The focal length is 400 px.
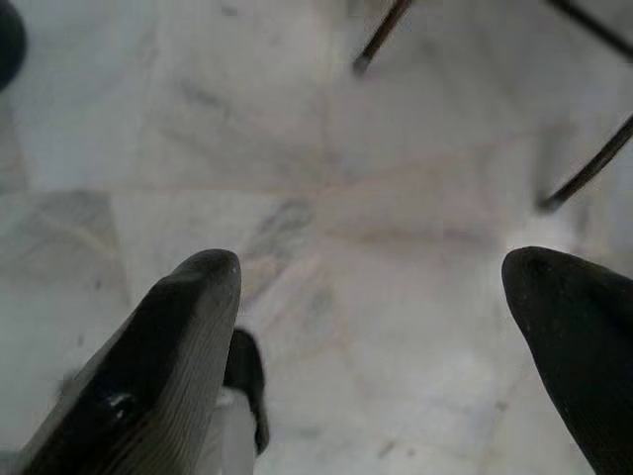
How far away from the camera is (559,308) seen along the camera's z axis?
3.05 inches

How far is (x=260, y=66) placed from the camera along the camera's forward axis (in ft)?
2.260

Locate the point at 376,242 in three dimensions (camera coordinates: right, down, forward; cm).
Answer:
(10.4, 1.2, 67.4)

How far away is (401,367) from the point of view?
662 mm

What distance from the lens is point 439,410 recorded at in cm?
66.2

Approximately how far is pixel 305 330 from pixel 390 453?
245 mm

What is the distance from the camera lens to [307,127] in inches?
26.92

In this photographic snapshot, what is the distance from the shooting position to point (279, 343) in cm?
65.3

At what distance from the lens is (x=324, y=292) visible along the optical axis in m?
0.662

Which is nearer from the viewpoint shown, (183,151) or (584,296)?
(584,296)

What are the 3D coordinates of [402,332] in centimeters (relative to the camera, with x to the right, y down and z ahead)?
(14.6, 16.1, 66.6)

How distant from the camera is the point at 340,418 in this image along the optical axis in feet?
2.134

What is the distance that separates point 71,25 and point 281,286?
636 millimetres

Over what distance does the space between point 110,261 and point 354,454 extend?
0.507 meters

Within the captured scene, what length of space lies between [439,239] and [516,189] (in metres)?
0.180

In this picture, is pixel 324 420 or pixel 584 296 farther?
pixel 324 420

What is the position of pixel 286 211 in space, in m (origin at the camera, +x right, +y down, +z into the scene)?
(-0.047, -0.041, 0.669)

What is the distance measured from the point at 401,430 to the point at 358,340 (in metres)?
0.163

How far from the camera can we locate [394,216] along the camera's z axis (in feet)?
2.233

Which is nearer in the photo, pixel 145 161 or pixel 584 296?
pixel 584 296

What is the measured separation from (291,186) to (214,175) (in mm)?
130
